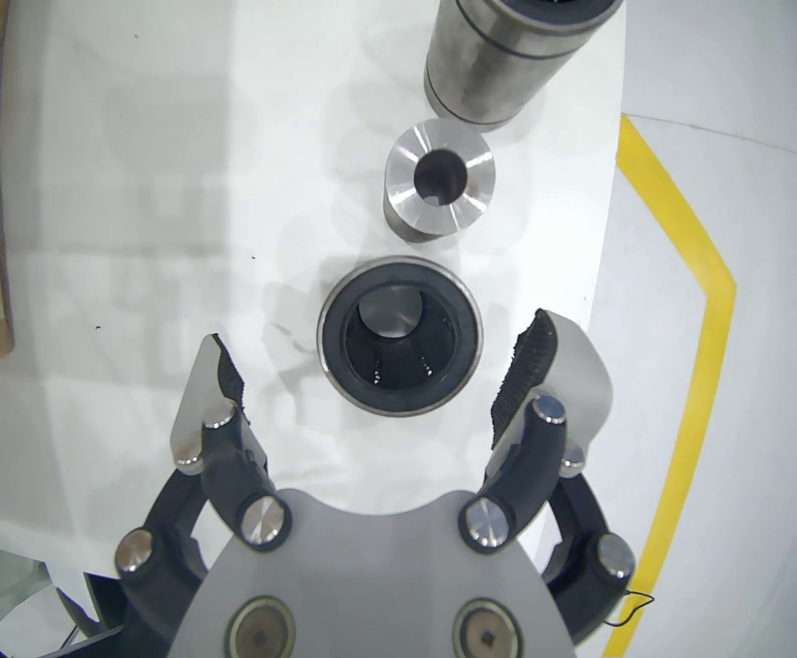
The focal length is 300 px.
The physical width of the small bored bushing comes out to 4 centimetres.
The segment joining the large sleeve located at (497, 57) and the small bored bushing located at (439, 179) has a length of 4 centimetres.
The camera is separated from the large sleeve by 9 centimetres.
